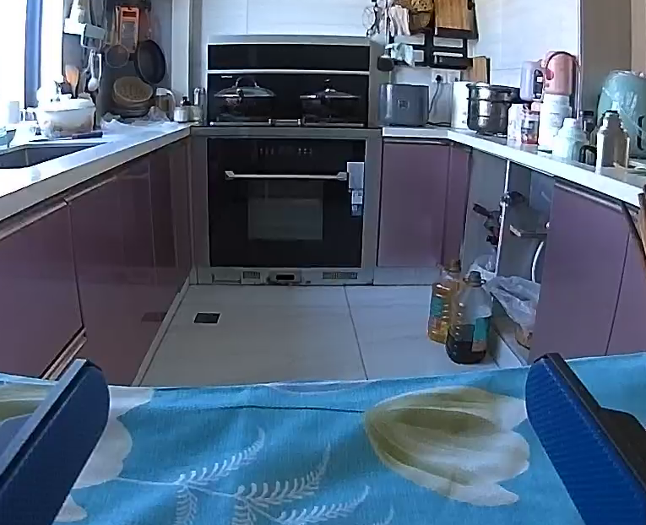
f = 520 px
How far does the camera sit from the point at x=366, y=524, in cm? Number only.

28.3

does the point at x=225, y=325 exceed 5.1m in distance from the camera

Nope.

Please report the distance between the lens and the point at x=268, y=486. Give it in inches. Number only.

12.0

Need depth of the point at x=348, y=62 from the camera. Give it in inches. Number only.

103.8

